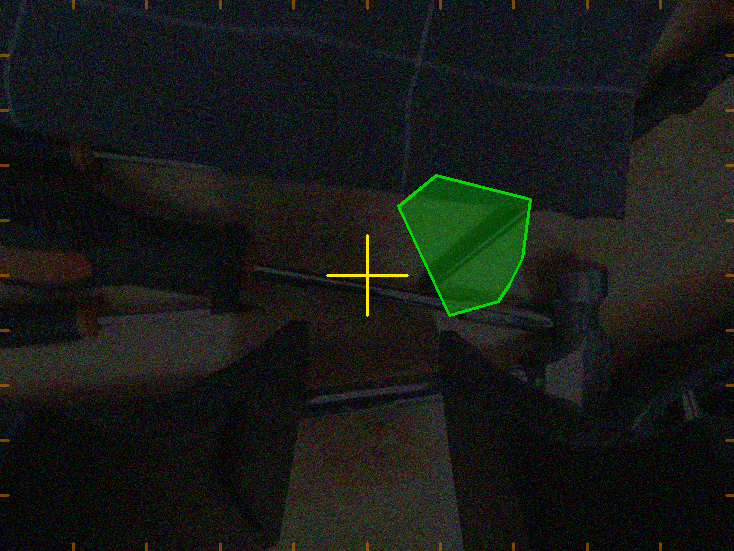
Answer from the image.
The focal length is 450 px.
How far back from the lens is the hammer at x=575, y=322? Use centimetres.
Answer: 14.7
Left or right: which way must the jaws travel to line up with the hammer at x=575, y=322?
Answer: right
